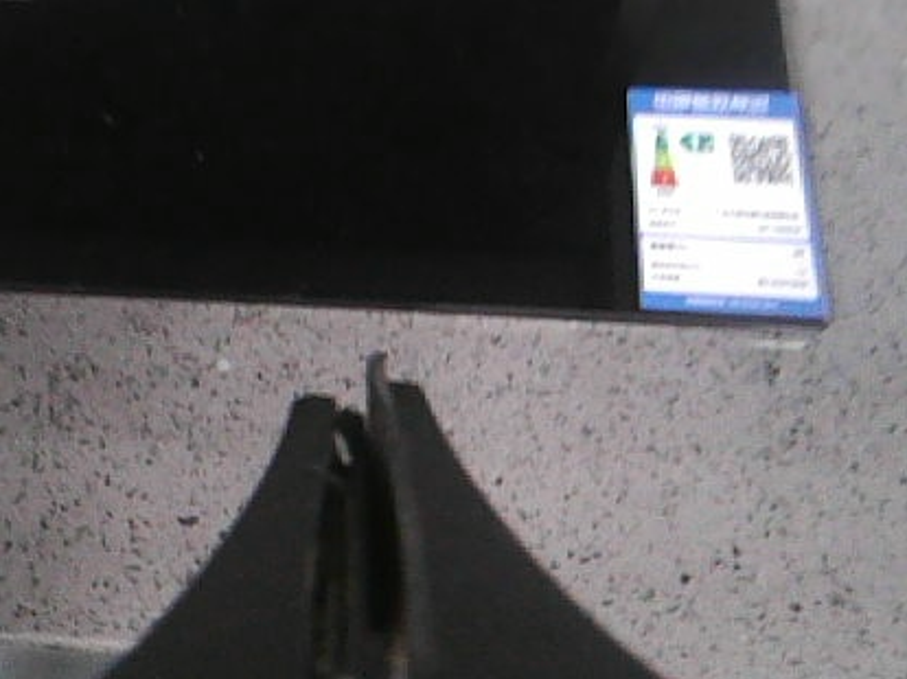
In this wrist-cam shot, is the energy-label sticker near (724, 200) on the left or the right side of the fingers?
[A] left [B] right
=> B
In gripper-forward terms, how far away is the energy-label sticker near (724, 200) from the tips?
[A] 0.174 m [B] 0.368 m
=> A
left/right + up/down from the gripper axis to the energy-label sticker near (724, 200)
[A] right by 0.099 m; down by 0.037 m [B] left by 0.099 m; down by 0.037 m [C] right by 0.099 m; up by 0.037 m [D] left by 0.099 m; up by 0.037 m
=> A
